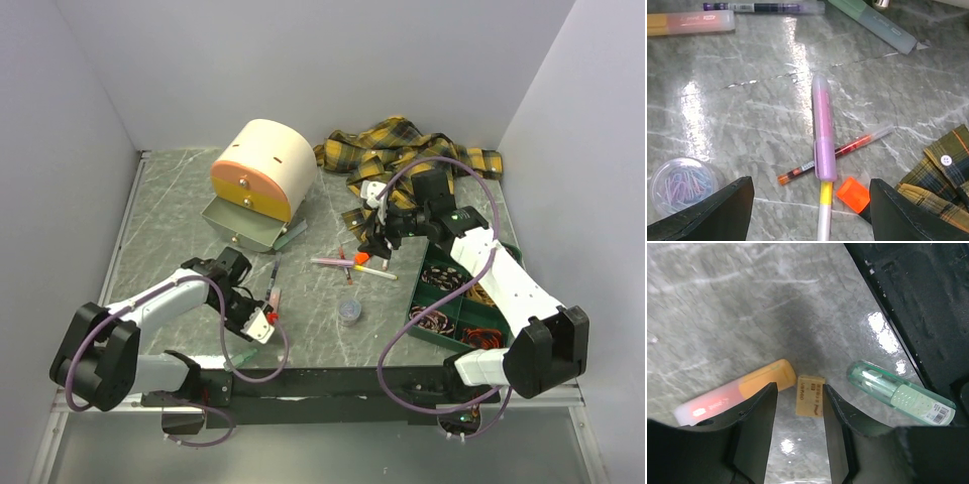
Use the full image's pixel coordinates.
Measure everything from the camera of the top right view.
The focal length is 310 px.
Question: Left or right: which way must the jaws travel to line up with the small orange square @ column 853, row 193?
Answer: right

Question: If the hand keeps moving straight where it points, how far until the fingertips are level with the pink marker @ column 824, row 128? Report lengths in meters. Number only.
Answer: 0.143

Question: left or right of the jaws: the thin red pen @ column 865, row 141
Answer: right

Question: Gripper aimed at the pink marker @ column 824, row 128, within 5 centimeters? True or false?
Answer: False

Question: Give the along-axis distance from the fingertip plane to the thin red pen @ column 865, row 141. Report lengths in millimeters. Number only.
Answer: 147

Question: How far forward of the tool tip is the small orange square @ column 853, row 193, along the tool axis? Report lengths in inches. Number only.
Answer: 3.7

